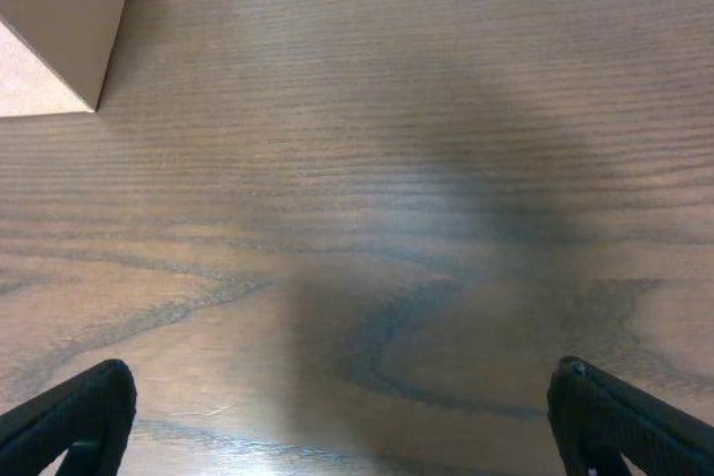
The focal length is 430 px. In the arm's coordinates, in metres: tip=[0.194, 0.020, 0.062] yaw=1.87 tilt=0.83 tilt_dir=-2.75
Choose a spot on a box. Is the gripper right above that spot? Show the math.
Box: pixel (13, 53)
Going straight down, the gripper lands at: (358, 404)
Error right in the picture: about -0.154 m
Error up in the picture: about 0.147 m
Picture right, in the arm's axes = (cos(yaw), sin(yaw)) = (cos(1.87), sin(1.87)) = (-0.295, 0.956)
Picture up, in the arm's axes = (-sin(yaw), cos(yaw)) = (-0.956, -0.295)
Move = error right * picture right + error up * picture up = -0.154 * (-0.295, 0.956) + 0.147 * (-0.956, -0.295) = (-0.095, -0.191) m
New position = tip + move = (0.194, 0.020) + (-0.095, -0.191) = (0.099, -0.171) m
Distance to move = sqrt((-0.095)^2 + (-0.191)^2) = 0.213 m
Lined up (within 0.02 m)? 0.213 >= 0.02, so no
